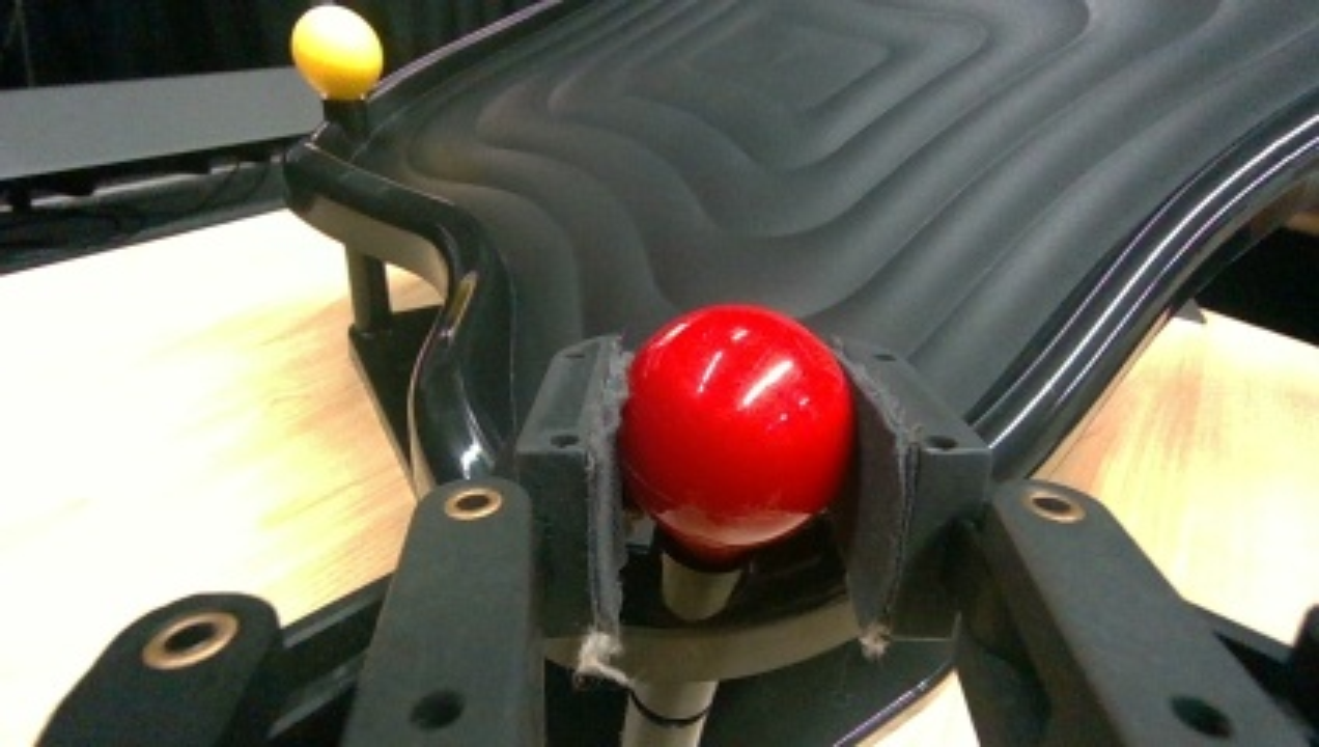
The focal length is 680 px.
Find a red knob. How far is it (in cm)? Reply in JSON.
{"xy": [738, 424], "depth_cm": 8.3}
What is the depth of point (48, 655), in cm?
19.1
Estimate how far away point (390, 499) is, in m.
0.251
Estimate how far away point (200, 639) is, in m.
0.060
